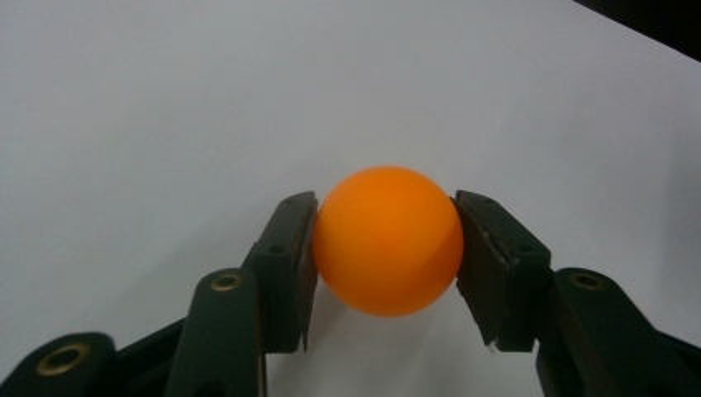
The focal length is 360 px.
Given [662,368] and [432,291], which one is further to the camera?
[432,291]

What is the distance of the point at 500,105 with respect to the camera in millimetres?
207

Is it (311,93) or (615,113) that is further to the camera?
(615,113)

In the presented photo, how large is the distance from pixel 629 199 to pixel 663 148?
6.1 centimetres

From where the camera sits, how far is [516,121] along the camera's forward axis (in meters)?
0.20

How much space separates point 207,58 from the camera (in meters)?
0.18

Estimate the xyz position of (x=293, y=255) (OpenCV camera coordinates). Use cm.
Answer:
(-1.1, 1.1, 7.1)

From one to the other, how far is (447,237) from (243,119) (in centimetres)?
12.1

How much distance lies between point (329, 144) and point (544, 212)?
4.22 inches

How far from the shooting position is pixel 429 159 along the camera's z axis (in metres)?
0.17

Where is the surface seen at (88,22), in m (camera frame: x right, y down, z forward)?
(-0.131, -0.088, 0.177)

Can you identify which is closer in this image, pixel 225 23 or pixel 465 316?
pixel 465 316

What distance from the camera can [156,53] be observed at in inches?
6.91

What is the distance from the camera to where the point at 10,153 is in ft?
0.44

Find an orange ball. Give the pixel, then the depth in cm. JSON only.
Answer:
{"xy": [386, 240], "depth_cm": 7.0}

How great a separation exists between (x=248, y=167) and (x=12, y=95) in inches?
3.99

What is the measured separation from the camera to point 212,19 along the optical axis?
0.20 m

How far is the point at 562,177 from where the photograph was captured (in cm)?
18.5
